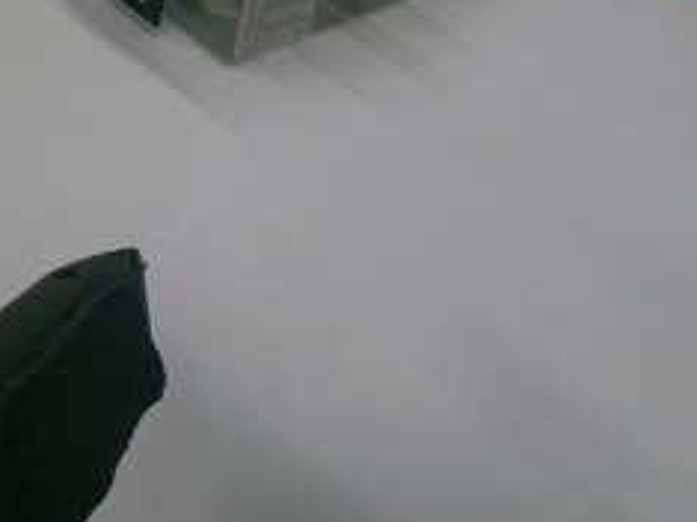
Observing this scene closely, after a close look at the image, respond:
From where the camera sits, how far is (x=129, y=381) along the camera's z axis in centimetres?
8.7

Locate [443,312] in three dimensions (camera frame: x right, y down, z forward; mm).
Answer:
(25, 14, 169)

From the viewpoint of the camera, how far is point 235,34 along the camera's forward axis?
195 millimetres

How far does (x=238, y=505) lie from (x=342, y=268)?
65mm

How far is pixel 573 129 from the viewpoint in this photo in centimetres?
23.9

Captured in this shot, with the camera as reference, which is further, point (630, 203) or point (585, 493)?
point (630, 203)

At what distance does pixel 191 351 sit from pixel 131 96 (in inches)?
3.36

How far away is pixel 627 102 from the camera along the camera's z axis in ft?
0.864

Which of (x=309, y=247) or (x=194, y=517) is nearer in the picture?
(x=194, y=517)

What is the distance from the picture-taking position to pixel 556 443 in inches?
6.05

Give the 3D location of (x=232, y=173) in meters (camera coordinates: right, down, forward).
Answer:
(-0.032, -0.024, 0.180)

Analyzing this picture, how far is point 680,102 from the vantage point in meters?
0.276

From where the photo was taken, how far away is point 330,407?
0.475 feet

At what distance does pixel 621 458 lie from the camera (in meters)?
0.156

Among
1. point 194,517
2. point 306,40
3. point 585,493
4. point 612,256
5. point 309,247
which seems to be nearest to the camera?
point 194,517

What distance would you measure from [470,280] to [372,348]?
0.129ft

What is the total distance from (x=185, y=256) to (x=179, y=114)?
0.170 ft

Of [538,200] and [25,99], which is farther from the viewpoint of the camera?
[538,200]

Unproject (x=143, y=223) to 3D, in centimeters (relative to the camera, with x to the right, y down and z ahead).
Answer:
(-5.0, -0.9, 16.3)

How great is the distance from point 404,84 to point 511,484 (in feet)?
0.462

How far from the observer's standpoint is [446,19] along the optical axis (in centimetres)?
26.5

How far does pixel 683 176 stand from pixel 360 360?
0.162 metres

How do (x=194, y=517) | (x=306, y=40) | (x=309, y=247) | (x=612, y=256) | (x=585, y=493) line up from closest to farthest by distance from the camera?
(x=194, y=517), (x=585, y=493), (x=309, y=247), (x=612, y=256), (x=306, y=40)
